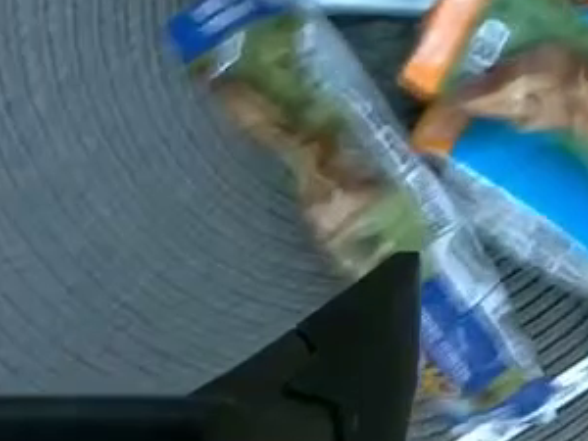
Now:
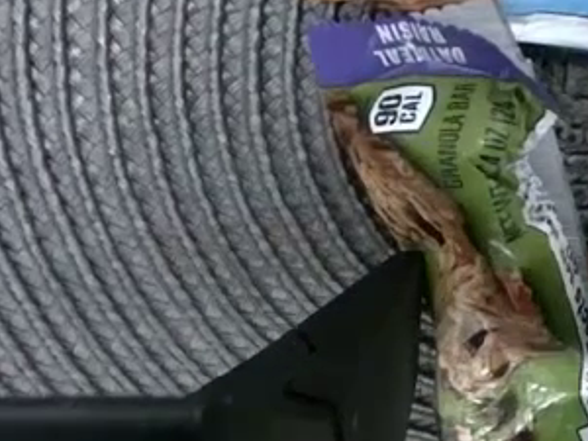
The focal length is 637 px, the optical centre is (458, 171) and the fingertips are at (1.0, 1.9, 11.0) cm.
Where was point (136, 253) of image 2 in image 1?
[80, 171]
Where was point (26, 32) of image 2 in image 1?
out of view
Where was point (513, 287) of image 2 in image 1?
[346, 154]
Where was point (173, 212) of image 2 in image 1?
[102, 139]
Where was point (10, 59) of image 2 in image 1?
out of view
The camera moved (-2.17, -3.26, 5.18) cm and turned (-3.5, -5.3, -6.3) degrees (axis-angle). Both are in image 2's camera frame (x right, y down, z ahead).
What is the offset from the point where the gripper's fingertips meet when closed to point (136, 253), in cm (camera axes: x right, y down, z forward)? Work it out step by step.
In image 1: (80, 171)
Lens distortion: small
Without the rotation = (80, 171) rotated by (3.5, 5.3, 6.3) degrees = (159, 96)
Parallax in y = 96 − 253 = -157 px
Pixels from centre = 96 − 171 = -75 px
Depth = (focal length × move down − pixels from centre × move ahead) ÷ parallax = (637 × (-3.26) − (-75) × 5.18) ÷ (-157) = (-2076.62 − (-388.5)) ÷ (-157) = -1688.12 ÷ (-157) = 10.8 cm
Right of the camera = (x − centre x) × depth ÷ focal length = (136 − 458) × 10.8 ÷ 637 = -5.5 cm
Down from the camera = (y − centre y) × depth ÷ focal length = (253 − 171) × 10.8 ÷ 637 = 1.4 cm
From the fingertips = (right, down, depth) − fingertips = (-5.5, 1.4, 10.8) − (1.0, 1.9, 11.0) = (-6.5, -0.5, -0.2) cm
Between the fingers? no
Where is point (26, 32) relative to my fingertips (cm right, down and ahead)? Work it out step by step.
In image 1: out of view, so can't triangulate
Estimated depth ≈ 9.6 cm
Right of the camera = (x − centre x) × depth ÷ focal length = (26 − 458) × 9.6 ÷ 637 = -6.5 cm
Down from the camera = (y − centre y) × depth ÷ focal length = (32 − 171) × 9.6 ÷ 637 = -2.1 cm
From the fingertips = (right, down, depth) − fingertips = (-6.5, -2.1, 9.6) − (1.0, 1.9, 11.0) = (-7.5, -4.0, -1.4) cm
Between the fingers? no
